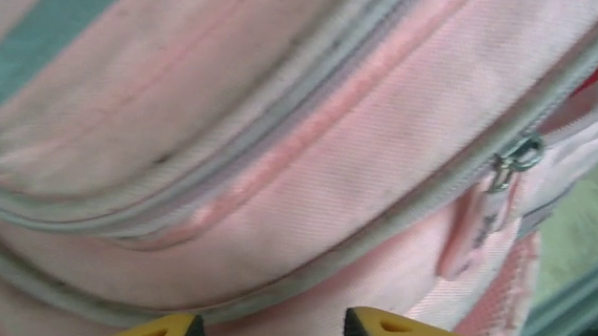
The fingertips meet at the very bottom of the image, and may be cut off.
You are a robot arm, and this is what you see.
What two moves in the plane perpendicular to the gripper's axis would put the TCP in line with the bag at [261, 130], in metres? 0.002 metres left and 0.044 metres up.
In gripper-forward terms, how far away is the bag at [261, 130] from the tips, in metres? About 0.008 metres.
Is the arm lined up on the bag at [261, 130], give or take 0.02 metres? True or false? False.
